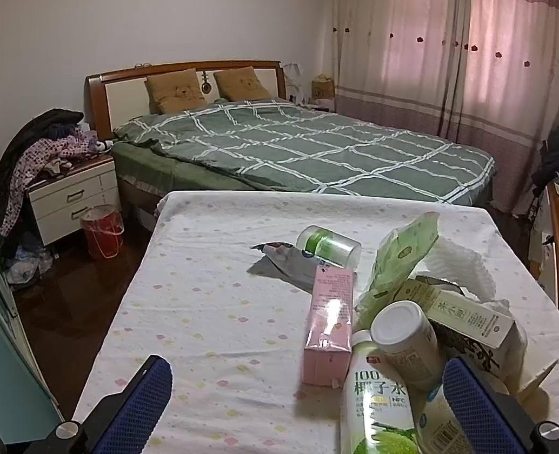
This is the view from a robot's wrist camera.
farther item, the pink carton near (330, 326) vs the tea box near (465, 315):
The pink carton.
the small jar near (327, 245) camera distance:
40.6 centimeters.
the bed near (300, 151) camera range:
167.4 centimeters.
the green wrapper near (400, 253) depth estimate:
30.0 centimeters.
